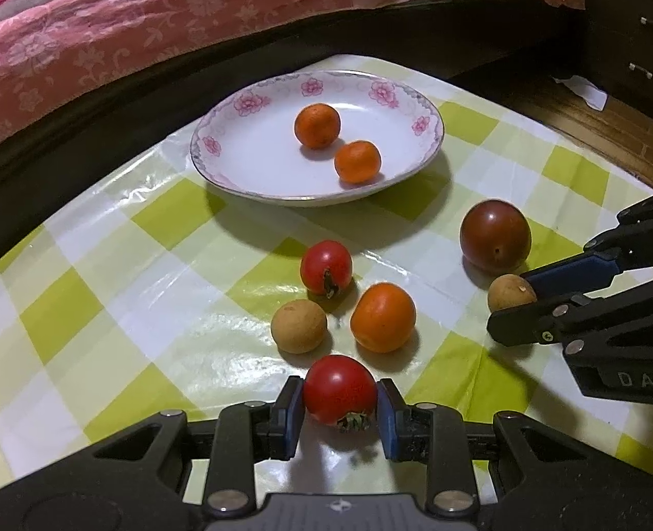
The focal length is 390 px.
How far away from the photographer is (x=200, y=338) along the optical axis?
0.192m

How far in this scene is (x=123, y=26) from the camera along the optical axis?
24.3 cm

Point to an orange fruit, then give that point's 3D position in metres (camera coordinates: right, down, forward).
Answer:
[383,317], at (0.026, 0.023, 0.170)

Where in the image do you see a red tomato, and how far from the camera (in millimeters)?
[340, 389], 134 millimeters

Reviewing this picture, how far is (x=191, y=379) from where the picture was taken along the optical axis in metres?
0.177

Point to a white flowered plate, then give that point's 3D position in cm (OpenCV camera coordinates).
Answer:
[255, 166], at (-5.3, -7.3, 27.3)

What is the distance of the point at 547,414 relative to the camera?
0.152 m

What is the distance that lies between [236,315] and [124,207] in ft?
0.472

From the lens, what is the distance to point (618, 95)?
99.1cm

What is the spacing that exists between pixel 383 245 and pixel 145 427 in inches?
6.85

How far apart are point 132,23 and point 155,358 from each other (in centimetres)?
27.5

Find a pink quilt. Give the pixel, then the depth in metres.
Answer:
(131,27), 0.248 metres

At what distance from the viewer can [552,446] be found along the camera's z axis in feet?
0.235

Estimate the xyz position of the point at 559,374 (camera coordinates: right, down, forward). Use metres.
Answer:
(0.120, 0.054, 0.164)

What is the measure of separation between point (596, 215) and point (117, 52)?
0.403 m

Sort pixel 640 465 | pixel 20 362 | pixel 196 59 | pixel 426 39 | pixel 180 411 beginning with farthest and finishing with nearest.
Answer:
pixel 426 39
pixel 196 59
pixel 20 362
pixel 640 465
pixel 180 411

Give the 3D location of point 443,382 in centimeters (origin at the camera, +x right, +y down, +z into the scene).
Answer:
(5.5, 5.5, 17.0)

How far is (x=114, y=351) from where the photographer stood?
18.7 cm

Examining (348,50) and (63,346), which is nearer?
(63,346)

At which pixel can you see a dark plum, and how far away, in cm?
(495, 237), 18.8 cm

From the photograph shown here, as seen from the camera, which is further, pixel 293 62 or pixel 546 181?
pixel 293 62

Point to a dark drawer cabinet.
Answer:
[646,58]

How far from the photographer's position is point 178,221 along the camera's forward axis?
253 mm
